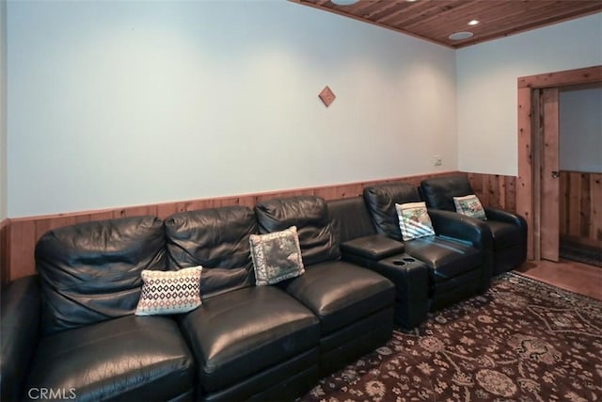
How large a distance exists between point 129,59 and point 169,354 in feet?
6.27

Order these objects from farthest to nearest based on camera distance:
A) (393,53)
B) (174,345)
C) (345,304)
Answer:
(393,53)
(345,304)
(174,345)

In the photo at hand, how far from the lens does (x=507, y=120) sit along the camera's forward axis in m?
4.04

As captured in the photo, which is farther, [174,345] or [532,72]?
[532,72]

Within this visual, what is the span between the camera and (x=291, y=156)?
304 centimetres

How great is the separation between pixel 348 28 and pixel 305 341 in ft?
9.84

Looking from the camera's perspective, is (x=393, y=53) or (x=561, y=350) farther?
(x=393, y=53)

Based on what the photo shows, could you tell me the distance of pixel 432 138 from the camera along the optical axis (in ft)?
14.0

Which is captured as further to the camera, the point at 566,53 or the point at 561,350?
the point at 566,53

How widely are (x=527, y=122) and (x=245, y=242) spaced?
142 inches

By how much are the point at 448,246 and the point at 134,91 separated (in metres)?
2.77

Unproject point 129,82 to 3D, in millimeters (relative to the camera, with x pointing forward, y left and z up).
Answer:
(2246, 1180, 815)

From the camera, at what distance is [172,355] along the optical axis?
150cm

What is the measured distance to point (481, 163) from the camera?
436cm

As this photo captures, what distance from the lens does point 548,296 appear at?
119 inches

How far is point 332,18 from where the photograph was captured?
3.22 meters

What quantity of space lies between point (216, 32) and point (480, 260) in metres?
2.94

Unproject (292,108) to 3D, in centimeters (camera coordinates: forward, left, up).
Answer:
(300, 8, 85)

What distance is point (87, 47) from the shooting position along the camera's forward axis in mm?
2104

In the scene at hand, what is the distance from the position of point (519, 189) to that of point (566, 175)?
1.14 metres

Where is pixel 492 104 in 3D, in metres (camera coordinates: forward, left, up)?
(4.16, -2.43, 1.22)

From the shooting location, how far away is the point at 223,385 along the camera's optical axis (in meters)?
1.54

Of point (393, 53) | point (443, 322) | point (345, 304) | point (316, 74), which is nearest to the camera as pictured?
point (345, 304)
